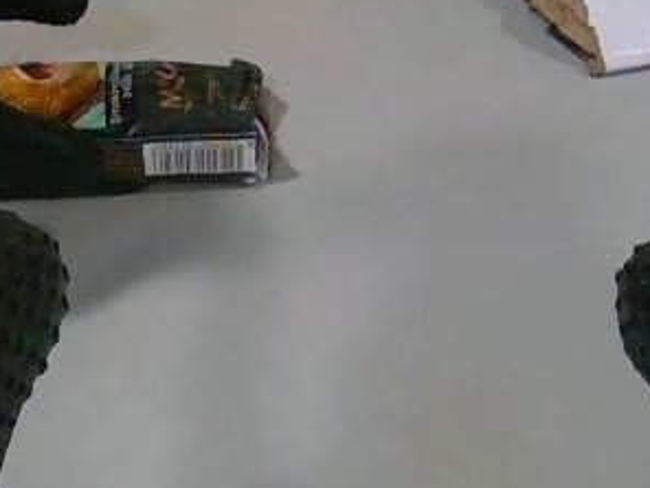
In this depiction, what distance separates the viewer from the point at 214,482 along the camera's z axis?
19.9cm

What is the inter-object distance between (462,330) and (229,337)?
0.191ft

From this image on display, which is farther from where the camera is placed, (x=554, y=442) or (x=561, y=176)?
(x=561, y=176)

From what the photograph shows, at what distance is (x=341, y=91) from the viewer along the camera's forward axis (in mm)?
300

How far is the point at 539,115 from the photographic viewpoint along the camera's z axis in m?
0.28

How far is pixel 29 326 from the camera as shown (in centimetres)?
9.3

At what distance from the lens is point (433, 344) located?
0.22m

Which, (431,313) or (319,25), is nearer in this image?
(431,313)

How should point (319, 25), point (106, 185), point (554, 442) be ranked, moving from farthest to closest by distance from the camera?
point (319, 25) → point (106, 185) → point (554, 442)

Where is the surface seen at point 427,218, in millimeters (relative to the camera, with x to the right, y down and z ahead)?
(28, -7, 252)

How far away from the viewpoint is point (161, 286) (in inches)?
9.52

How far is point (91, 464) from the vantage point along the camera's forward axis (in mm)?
203

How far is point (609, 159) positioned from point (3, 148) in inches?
6.78

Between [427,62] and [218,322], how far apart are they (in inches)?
5.21

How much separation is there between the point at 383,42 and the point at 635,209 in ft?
0.38

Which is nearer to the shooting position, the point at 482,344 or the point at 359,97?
the point at 482,344

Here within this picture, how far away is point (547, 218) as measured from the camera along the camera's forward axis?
9.77 inches

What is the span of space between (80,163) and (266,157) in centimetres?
5.9

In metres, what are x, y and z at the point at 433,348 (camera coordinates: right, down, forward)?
(0.026, 0.025, 0.219)

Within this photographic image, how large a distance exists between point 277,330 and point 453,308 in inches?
1.76

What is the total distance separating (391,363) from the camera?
8.54 inches

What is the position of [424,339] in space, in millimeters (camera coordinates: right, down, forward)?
(24, 23, 221)

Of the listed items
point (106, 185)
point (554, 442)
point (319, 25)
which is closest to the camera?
point (554, 442)
